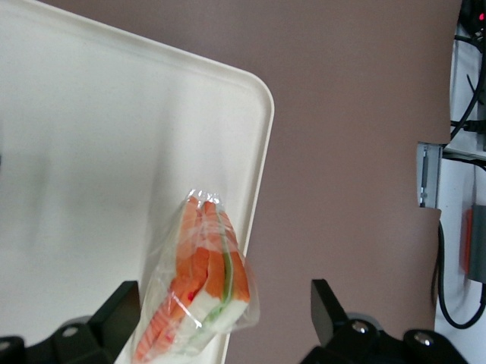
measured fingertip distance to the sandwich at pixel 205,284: 0.9 inches
